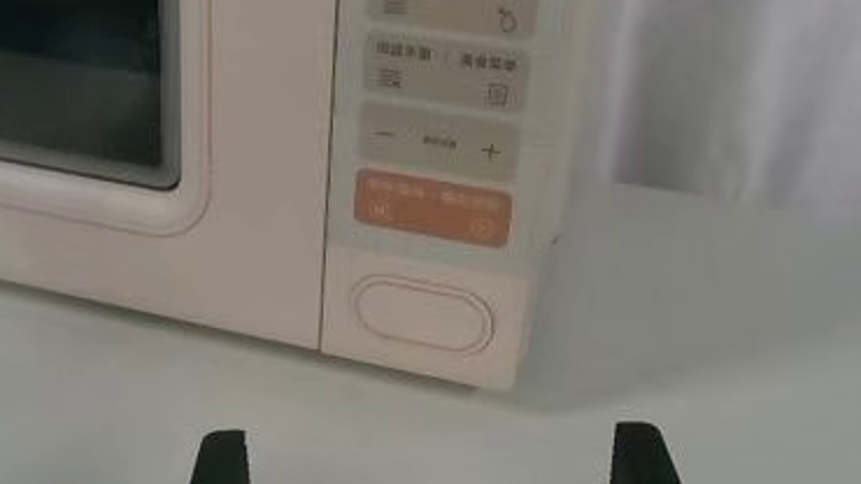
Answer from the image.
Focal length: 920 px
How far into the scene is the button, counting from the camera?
35.7 centimetres
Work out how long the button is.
5.6 centimetres
